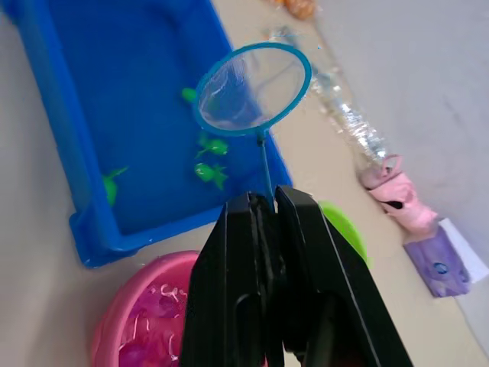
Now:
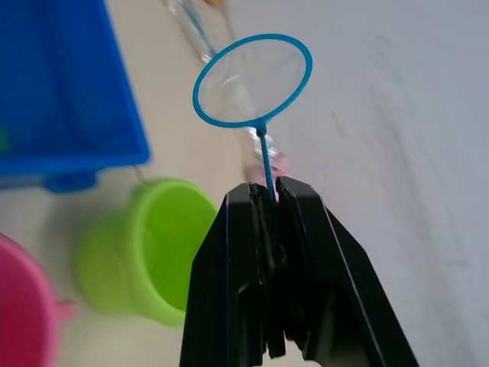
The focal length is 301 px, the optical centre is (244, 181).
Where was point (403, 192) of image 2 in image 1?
out of view
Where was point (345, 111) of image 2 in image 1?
[431, 89]
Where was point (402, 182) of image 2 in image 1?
out of view
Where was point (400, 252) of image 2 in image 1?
out of view
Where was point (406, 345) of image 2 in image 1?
on the gripper
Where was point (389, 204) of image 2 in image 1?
out of view
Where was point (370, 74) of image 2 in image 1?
[455, 46]
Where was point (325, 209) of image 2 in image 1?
on the gripper
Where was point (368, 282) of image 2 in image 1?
on the gripper
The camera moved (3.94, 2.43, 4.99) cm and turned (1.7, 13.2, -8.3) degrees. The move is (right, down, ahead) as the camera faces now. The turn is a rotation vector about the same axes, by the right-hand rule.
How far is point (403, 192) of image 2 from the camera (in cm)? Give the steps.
Match in image 1: out of view, so can't triangulate
Estimated depth ≈ 54.5 cm
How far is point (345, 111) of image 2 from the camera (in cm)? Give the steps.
Match in image 1: (431, 89)
Lens distortion: small
Corrected for the turn = (431, 89) rotated by (-1.7, -13.2, 8.3) degrees = (354, 128)
Shift in y = 128 − 111 = 17 px
Pixels from centre = 128 − 181 = -53 px
Depth = (focal length × move down − pixels from centre × move ahead) ÷ shift = (301 × 2.43 − (-53) × 4.99) ÷ 17 = (731.43 − (-264.47)) ÷ 17 = 995.9 ÷ 17 = 58.6 cm
